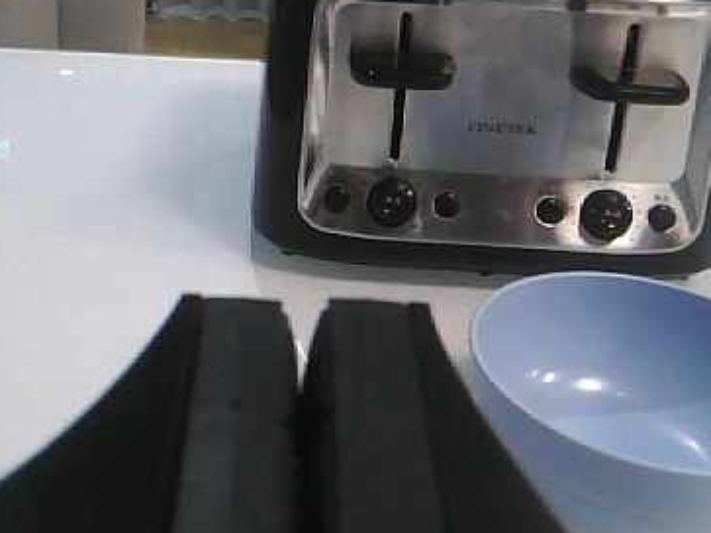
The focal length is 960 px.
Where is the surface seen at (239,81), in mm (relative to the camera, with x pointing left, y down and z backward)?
(104, -167, -852)

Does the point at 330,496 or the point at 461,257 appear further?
the point at 461,257

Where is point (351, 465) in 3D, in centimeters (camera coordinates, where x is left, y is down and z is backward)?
(0.0, 1.7, -8.6)

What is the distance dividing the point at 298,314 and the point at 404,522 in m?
0.428

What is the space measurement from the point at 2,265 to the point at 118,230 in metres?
0.074

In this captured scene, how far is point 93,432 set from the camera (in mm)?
86

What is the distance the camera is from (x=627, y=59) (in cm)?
49.0

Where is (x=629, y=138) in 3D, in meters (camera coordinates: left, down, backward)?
(-0.144, -0.068, -0.511)

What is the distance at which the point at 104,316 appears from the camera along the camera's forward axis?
1.603ft

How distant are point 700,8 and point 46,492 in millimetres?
470

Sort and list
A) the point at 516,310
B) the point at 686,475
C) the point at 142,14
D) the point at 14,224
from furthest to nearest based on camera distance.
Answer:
the point at 142,14, the point at 14,224, the point at 516,310, the point at 686,475

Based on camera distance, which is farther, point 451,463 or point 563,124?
point 563,124

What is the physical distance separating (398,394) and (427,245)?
431mm

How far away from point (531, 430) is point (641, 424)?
10.4 cm

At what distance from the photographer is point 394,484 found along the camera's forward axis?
84 mm

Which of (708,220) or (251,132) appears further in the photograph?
(251,132)

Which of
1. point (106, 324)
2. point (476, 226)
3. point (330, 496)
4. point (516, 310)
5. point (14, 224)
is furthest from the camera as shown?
point (14, 224)

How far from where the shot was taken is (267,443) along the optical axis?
0.291 feet

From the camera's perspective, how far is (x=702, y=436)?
424mm

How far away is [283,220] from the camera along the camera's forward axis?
527mm

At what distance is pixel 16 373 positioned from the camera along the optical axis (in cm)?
44.1

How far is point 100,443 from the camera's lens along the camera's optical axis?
8.5 cm

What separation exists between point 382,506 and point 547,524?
0.013 meters
